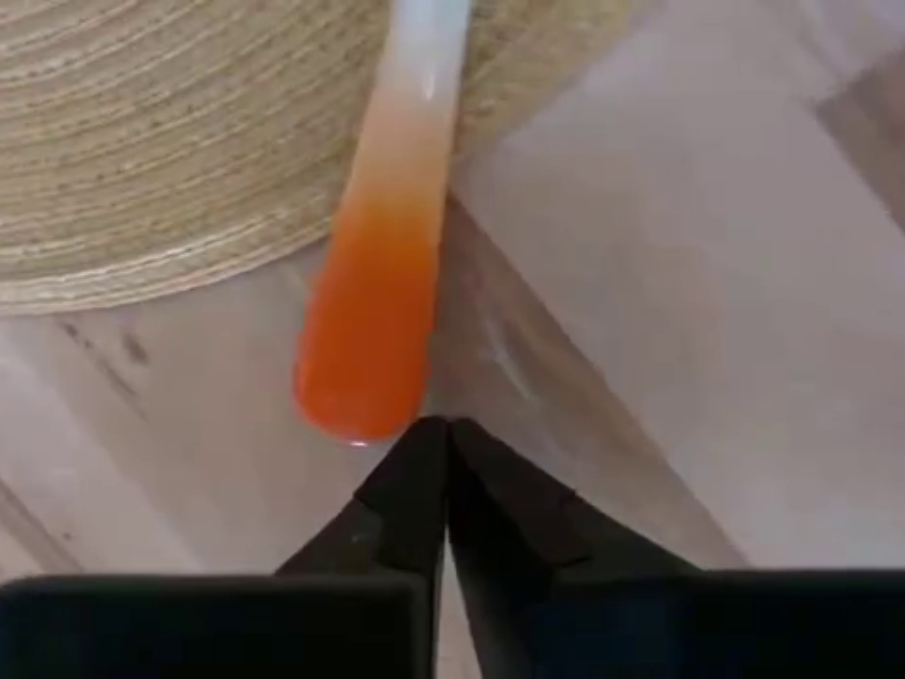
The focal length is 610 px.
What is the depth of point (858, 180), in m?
0.076
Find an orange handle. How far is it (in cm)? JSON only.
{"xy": [379, 283], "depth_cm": 8.7}
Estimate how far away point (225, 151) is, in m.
0.093
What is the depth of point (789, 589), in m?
0.035
